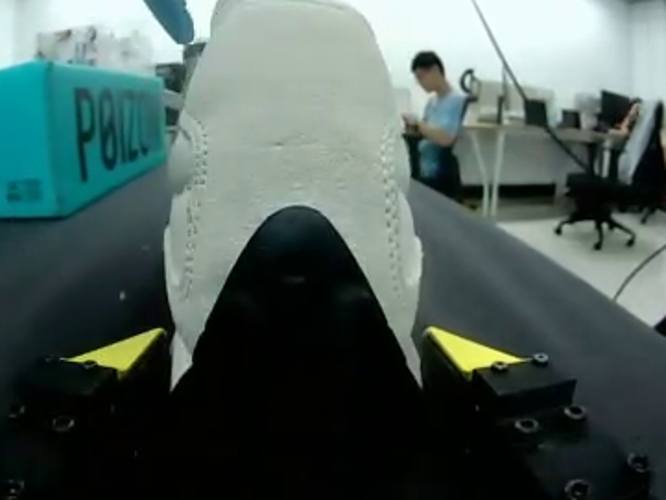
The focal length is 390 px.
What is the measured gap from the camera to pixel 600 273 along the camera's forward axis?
193.8 centimetres

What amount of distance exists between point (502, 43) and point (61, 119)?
3872 mm

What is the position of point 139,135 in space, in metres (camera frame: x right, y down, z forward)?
(-0.292, -0.168, 0.519)

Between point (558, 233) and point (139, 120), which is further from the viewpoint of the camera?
point (558, 233)

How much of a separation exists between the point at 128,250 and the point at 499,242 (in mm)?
274

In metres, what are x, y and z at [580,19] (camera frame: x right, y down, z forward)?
(2.832, -2.396, 3.105)

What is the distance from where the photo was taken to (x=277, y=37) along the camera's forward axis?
0.07 m

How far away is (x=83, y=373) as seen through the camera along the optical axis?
6.7cm

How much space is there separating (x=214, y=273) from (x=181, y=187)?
0.02 meters

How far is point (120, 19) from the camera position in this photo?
2586mm

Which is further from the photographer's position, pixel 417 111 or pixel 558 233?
pixel 417 111

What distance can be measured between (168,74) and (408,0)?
7.090 feet

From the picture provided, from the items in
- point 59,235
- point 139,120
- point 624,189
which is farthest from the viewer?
point 624,189

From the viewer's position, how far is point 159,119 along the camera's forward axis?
0.61 meters

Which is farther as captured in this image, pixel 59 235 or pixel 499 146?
pixel 499 146

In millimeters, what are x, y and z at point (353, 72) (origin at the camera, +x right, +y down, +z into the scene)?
(5, -38, 77)

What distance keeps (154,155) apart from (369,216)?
2.020 feet

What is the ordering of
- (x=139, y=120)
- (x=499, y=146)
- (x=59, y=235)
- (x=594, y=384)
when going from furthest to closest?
1. (x=499, y=146)
2. (x=139, y=120)
3. (x=59, y=235)
4. (x=594, y=384)

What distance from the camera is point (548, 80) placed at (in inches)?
129.79

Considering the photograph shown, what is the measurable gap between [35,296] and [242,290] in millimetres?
187

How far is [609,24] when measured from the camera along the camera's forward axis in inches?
124.22

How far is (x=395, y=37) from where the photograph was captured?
9.822 feet

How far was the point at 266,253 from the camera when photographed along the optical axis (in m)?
0.07
